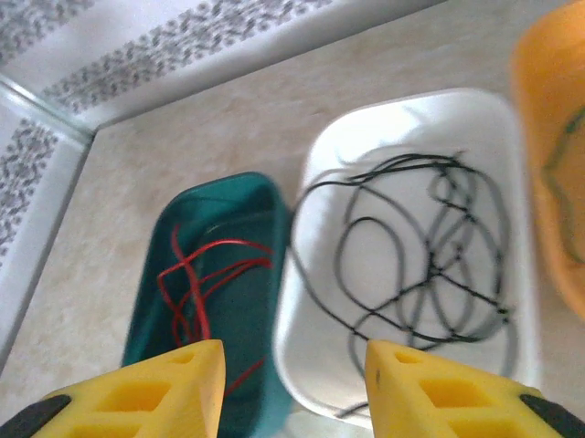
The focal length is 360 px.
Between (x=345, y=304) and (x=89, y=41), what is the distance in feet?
1.814

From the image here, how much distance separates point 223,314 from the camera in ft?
1.239

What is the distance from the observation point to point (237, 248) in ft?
1.324

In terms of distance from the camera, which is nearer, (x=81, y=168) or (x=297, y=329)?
(x=297, y=329)

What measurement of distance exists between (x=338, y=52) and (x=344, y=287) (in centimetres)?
30.9

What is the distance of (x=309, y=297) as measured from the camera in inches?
12.17

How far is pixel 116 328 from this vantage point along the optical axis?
45.5 centimetres

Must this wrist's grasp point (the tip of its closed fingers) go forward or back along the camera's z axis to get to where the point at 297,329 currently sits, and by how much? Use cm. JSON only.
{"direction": "forward", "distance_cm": 20.0}

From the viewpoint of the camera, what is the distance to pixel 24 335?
21.89 inches

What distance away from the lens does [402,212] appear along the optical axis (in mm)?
324

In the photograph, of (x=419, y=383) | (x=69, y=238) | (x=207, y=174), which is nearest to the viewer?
(x=419, y=383)

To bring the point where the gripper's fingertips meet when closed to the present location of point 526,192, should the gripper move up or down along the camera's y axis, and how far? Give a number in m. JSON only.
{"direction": "up", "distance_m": 0.055}

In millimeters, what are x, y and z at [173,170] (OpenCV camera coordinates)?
(-178, -79, 535)

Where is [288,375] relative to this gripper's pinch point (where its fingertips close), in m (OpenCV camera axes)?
(-0.004, 0.073, 0.162)

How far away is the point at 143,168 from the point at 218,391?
0.556 meters

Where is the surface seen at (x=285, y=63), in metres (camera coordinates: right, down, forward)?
(-0.010, -0.225, 0.503)

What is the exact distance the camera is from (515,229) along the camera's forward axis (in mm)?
218

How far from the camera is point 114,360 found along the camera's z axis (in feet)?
1.422

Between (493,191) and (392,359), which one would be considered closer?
(392,359)

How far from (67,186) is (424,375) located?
0.826 meters

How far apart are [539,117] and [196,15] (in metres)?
0.435

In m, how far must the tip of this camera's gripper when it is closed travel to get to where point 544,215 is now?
0.192

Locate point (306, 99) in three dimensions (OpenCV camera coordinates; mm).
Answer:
(17, -156, 452)

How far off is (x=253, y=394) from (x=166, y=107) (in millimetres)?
499

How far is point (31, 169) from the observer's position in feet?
2.210

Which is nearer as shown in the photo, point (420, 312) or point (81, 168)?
point (420, 312)

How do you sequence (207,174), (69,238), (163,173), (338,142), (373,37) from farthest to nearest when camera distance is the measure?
(69,238) > (163,173) > (207,174) > (373,37) > (338,142)
